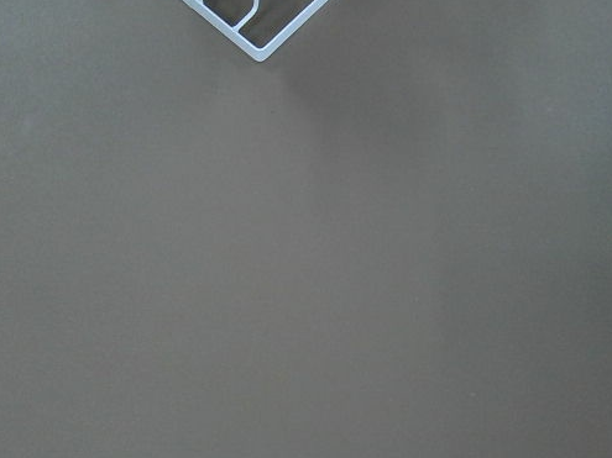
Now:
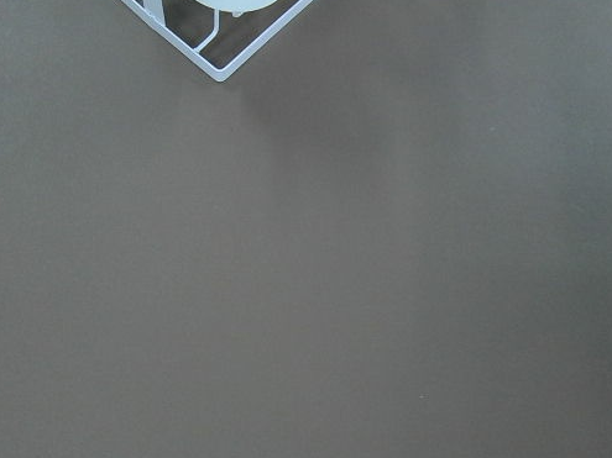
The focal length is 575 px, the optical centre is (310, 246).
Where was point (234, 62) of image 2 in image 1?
[274, 40]
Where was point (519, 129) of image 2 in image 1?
[579, 109]
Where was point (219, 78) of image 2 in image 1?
[259, 58]
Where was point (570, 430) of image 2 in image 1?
out of view
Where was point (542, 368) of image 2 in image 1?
[600, 366]
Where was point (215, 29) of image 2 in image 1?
[255, 5]
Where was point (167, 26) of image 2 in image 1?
[205, 4]
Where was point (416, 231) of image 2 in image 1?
[466, 219]
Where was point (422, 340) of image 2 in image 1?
[471, 334]
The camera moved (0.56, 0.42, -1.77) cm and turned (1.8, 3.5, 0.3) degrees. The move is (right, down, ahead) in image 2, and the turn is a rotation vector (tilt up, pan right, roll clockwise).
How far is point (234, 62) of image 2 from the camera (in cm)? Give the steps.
Same point in image 1: (274, 40)
Lens distortion: small
With the camera's turn undone = (274, 40) rotated by (-1.8, -3.5, -0.3) degrees = (238, 59)
Parallax in x = 238 - 234 = 4 px, too small to triangulate
Depth ~ 41.7 cm
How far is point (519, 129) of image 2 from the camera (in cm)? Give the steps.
Same point in image 1: (579, 109)
Lens distortion: small
With the camera's turn undone = (579, 109) rotated by (-1.8, -3.5, -0.3) degrees = (535, 130)
Parallax in x = 535 - 519 = 16 px
Pixels from centre = 535 - 310 = 225 px
Depth = (focal length * move right - pixels from centre * move ahead) / parallax = (575 * 0.56 - 225 * (-1.77)) / 16 = (322 - (-398.25)) / 16 = 720.25 / 16 = 45.0 cm
